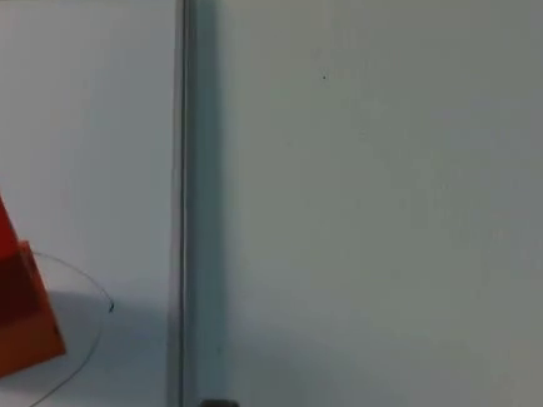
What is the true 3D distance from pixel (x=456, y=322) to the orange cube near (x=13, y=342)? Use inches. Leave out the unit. 9.7
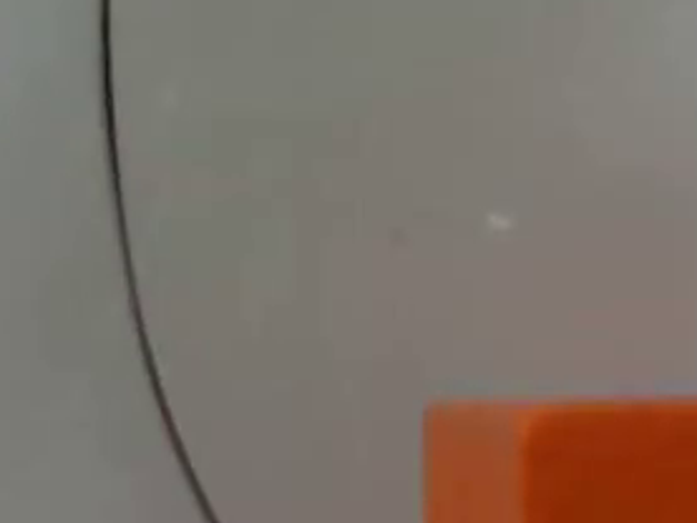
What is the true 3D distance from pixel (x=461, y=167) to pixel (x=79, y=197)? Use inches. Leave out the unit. 1.5
